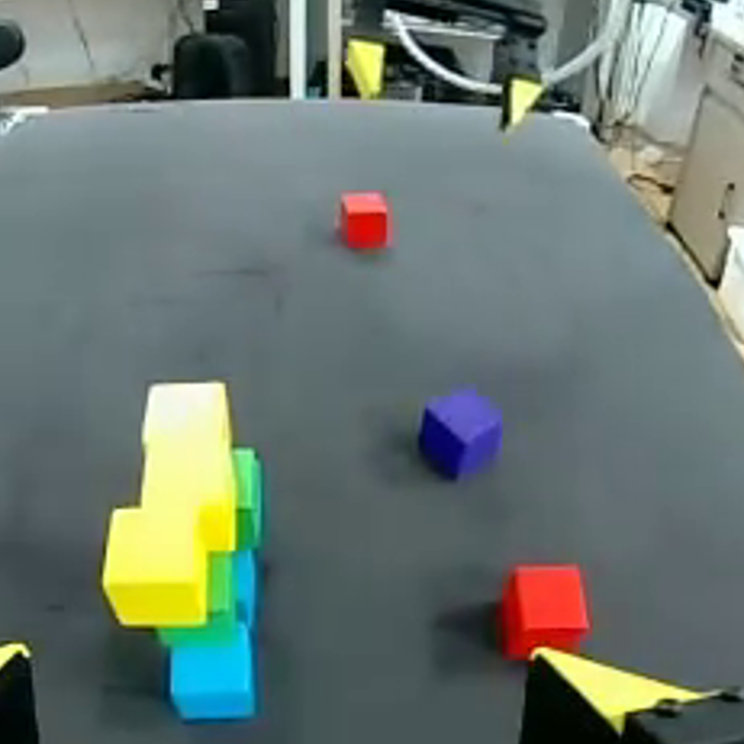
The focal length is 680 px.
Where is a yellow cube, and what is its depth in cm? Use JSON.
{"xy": [156, 565], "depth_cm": 21.2}
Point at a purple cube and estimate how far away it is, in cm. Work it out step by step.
Position in the image: (462, 429)
Edge pixels: (429, 462), (489, 402)
Apparent size = √((489 − 429)² + (462 − 402)²) = 85 px
Physical size ≈ 4.4 cm
Depth = focal length × physical size / apparent size = 680 × 4.4 / 85 = 35.2 cm
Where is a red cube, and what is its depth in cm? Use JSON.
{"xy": [542, 597], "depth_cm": 26.3}
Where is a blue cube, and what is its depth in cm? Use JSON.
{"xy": [214, 668], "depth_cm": 24.5}
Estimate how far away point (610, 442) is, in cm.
36.0
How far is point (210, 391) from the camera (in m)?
0.27
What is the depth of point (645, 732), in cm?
6.9
